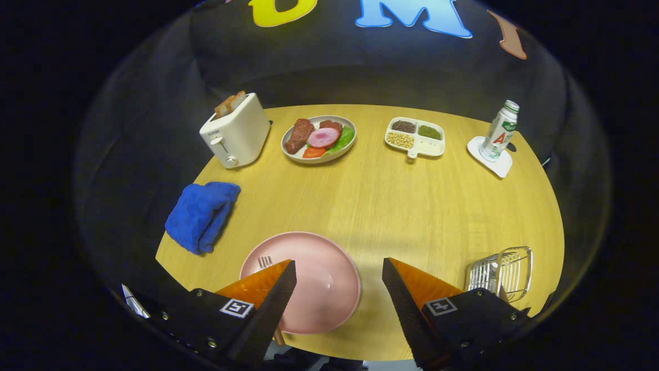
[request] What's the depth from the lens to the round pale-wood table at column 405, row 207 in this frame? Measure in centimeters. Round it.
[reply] Approximately 32 centimeters.
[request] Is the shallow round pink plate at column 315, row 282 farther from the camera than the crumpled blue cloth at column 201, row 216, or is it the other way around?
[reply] The crumpled blue cloth, by depth.
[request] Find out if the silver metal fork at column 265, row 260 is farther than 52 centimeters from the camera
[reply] nope
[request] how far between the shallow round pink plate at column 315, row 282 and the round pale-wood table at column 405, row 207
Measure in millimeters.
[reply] They're about 223 millimeters apart.
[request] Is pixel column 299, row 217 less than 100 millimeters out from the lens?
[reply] nope
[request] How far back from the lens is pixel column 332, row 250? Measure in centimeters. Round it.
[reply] Roughly 26 centimeters from the viewpoint.
